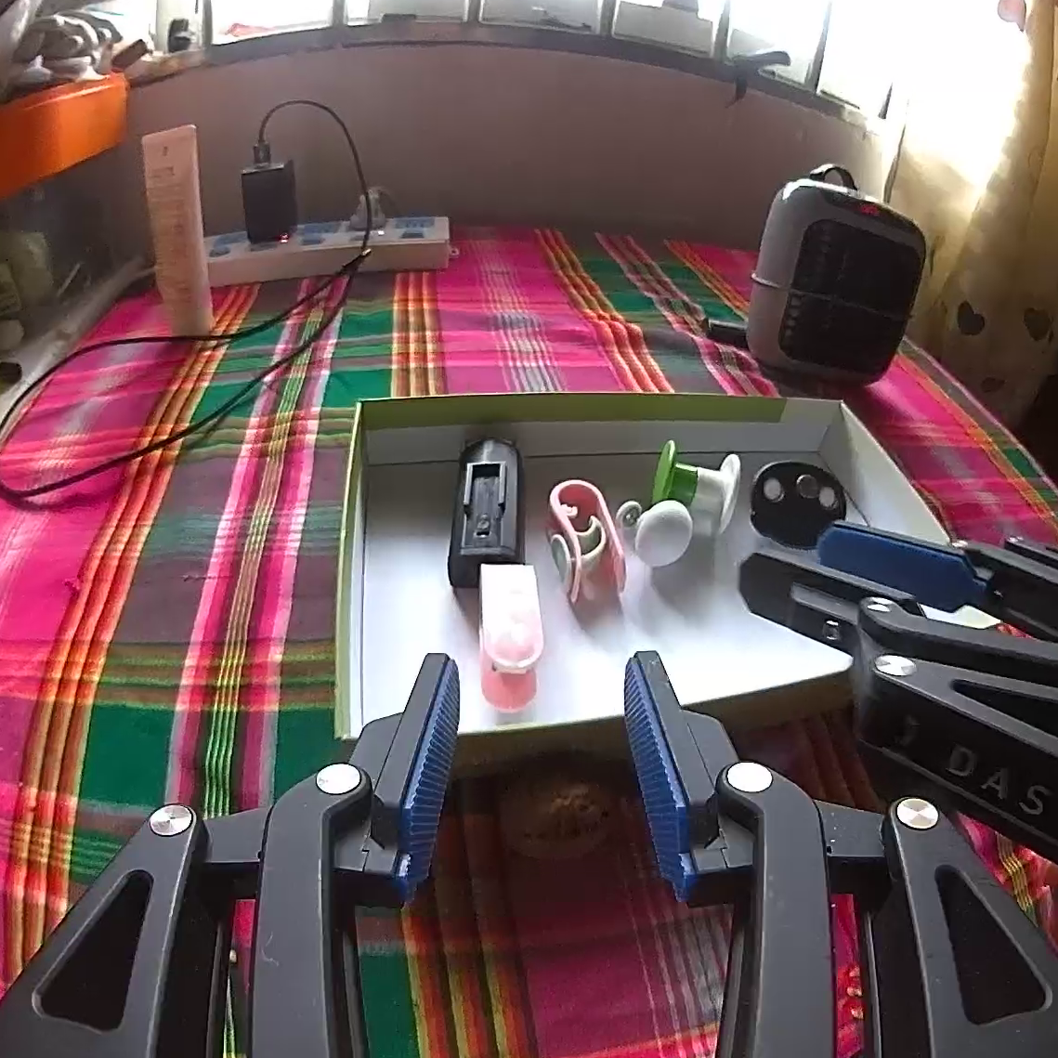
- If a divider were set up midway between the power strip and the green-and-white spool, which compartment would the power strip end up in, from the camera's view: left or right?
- left
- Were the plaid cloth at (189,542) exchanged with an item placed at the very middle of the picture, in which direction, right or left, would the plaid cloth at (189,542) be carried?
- right
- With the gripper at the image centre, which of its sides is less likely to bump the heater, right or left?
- left
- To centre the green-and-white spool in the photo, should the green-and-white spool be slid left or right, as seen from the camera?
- left
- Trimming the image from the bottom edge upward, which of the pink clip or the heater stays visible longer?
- the heater
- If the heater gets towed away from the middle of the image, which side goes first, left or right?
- right
